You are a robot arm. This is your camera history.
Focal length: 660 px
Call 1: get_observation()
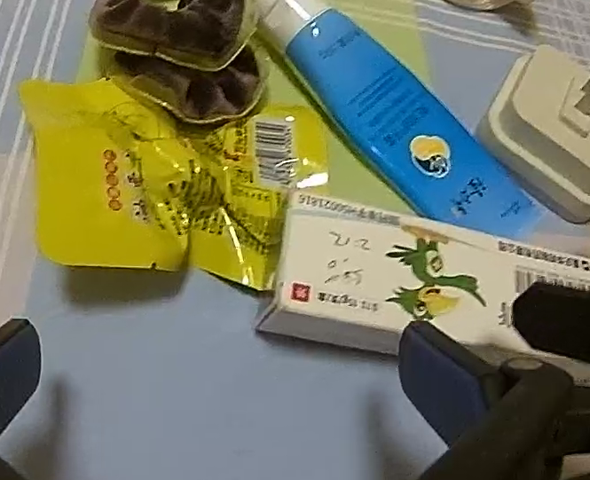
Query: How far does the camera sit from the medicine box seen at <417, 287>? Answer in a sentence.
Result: I'd say 7.8in.
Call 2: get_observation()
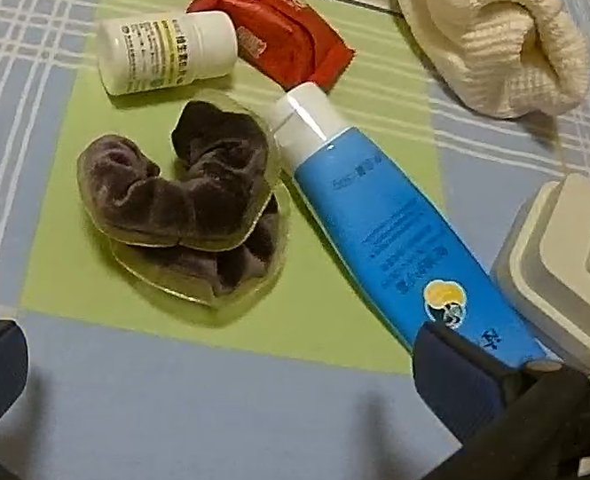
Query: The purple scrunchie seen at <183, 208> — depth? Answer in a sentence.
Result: It's roughly 7.1in from the lens.
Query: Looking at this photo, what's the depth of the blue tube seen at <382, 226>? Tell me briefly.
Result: 8.9in, roughly.
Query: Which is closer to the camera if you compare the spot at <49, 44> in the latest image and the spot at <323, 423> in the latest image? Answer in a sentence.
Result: The spot at <323, 423> in the latest image is the nearer one.
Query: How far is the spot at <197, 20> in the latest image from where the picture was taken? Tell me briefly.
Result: Approximately 9.1in.
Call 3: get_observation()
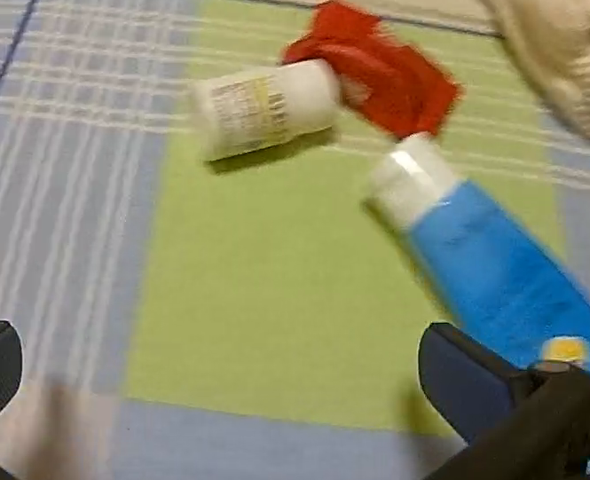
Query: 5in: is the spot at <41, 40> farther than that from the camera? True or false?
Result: true
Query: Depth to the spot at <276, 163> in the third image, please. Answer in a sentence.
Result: The spot at <276, 163> in the third image sits about 9.3in away.
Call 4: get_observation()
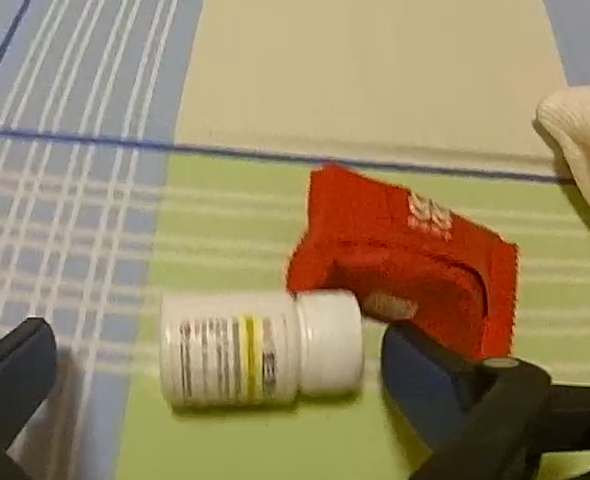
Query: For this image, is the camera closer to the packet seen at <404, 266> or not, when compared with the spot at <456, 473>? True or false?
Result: false
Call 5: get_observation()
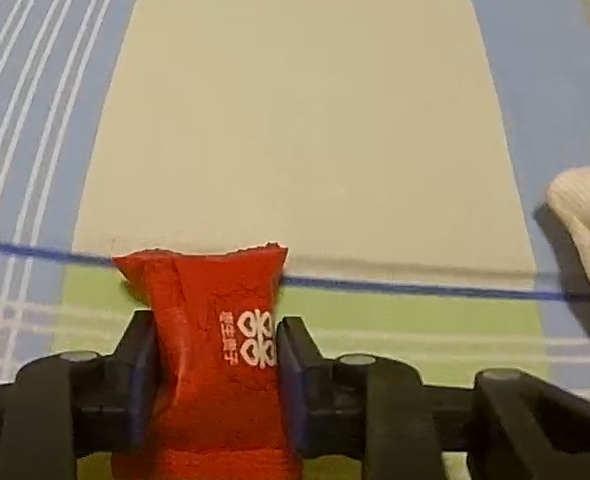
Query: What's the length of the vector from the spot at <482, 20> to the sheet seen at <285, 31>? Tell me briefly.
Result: Estimated: 3.8in.
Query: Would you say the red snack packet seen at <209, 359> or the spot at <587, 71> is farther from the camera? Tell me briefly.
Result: The spot at <587, 71>.
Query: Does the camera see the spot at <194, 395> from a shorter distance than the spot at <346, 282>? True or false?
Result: true
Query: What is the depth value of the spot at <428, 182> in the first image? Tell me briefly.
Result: Looks like 9.9in.
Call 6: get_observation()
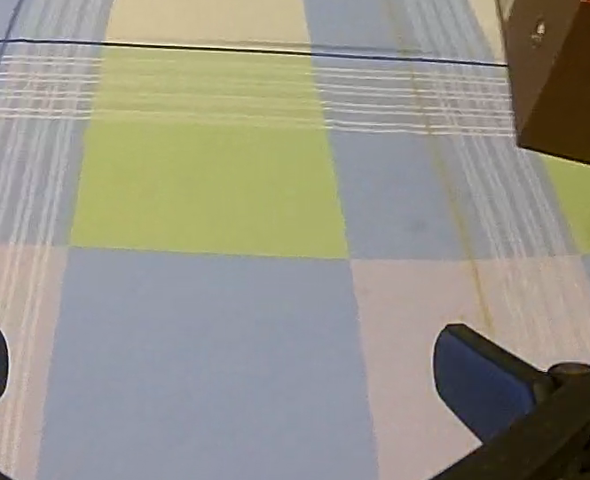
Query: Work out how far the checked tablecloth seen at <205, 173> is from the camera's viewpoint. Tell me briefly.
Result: Maybe 15.0in.
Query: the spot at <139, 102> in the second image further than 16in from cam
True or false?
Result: false
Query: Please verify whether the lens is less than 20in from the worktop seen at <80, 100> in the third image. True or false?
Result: true
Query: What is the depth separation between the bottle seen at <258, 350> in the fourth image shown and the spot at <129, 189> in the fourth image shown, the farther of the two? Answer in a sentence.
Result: Depth difference is 1.9in.
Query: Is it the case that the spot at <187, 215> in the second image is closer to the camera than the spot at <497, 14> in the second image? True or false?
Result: true
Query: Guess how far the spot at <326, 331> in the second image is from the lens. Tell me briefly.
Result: Close to 8.6in.
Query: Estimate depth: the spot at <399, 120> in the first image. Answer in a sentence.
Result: I'd estimate 10.0in.
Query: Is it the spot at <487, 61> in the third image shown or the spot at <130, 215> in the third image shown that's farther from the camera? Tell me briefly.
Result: The spot at <487, 61> in the third image shown.
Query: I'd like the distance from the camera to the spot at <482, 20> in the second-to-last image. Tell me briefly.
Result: Close to 11.0in.
